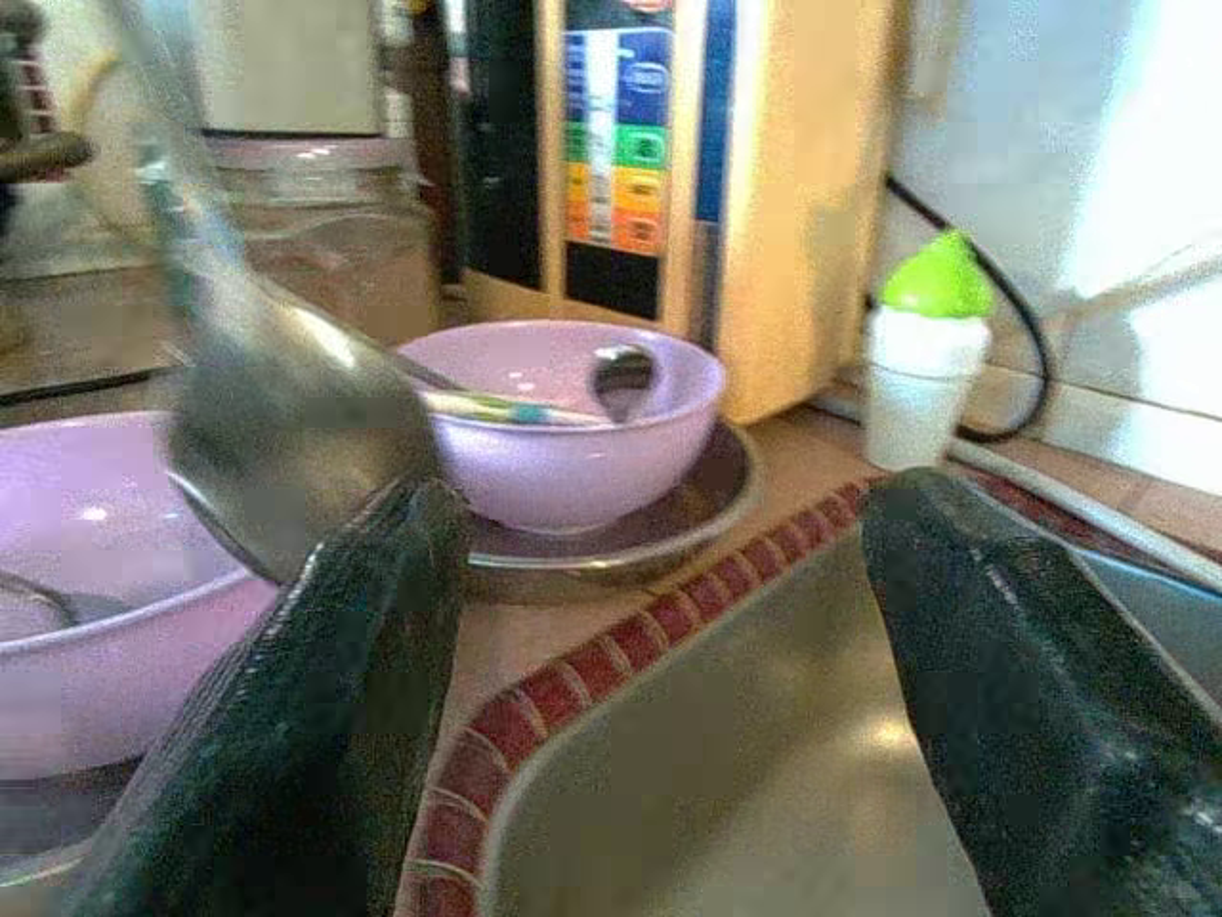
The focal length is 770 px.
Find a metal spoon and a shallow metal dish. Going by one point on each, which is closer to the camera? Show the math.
Metal spoon: at (625, 371), depth ≈ 37.4 cm
Shallow metal dish: at (520, 564), depth ≈ 26.0 cm
Compare the depths: 26.0 < 37.4
Closer: shallow metal dish
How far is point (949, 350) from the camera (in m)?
0.35
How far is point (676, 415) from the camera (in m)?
0.28
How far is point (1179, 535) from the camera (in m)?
0.35
